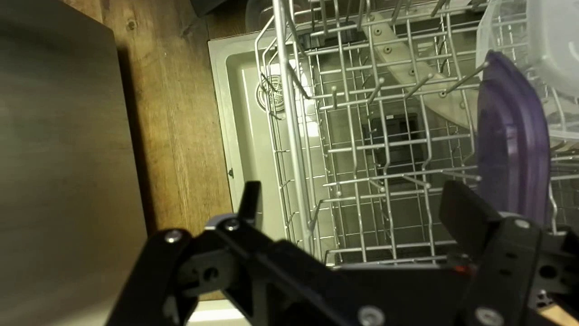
- the grey metal panel @ (59, 159) distance from lens (centimeters): 65.6
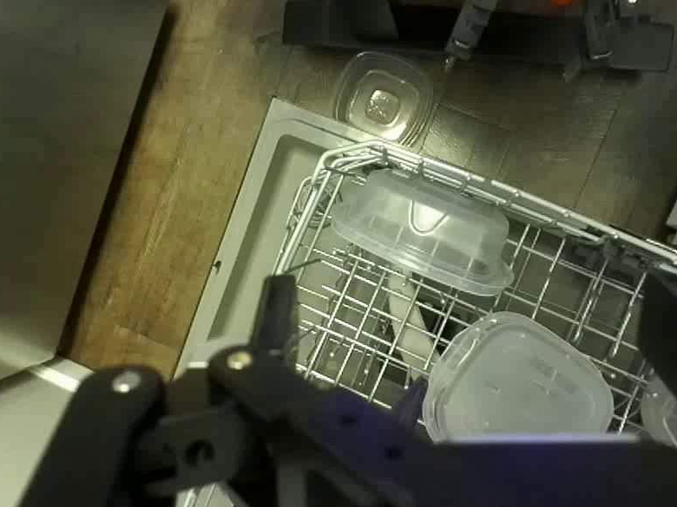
- pixel (155, 137) distance from lens (centimeters): 130.0
